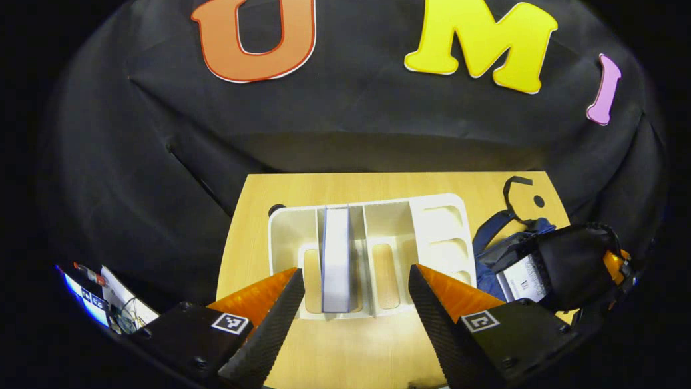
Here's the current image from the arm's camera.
How far off is the point at (395,220) from whoever took this picture? A rough figure will do.
412 millimeters
For the log: distance between the point at (330,270) and the point at (534,165)? A rough figure will do.
797 millimeters
Please report the distance between the lens and the point at (411,336). A rough figure will do.
358 millimeters
What is the distance between the camera and the bookshelf at (367,254)? A rough figure will do.
450 millimeters
What's the distance between the bookshelf at (367,254) and the point at (367,108)? A rough figure will do.
364 millimeters
